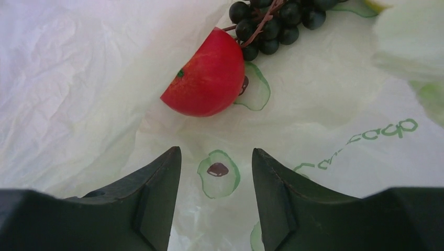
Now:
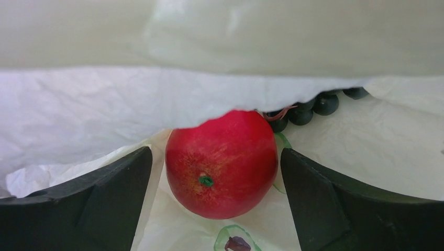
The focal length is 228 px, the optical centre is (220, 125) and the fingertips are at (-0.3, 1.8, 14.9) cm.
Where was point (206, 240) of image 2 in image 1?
[190, 166]
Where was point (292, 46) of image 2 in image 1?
out of view
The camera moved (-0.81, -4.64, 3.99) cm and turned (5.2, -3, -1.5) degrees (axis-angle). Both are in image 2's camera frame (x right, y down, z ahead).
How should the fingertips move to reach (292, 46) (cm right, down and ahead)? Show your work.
Same point in image 1: out of view, so can't triangulate
Depth by eye ≈ 16.0 cm
Right of the camera = (x − centre x) × depth / focal length = (292 − 220) × 16.0 / 228 = 5.1 cm
Down from the camera = (y − centre y) × depth / focal length = (46 − 125) × 16.0 / 228 = -5.5 cm
From the fingertips = (right, down, depth) − fingertips = (5.1, -5.5, 16.0) − (-0.3, 1.8, 14.9) = (5.4, -7.3, 1.1) cm
Would closing now pinch that exact spot? no
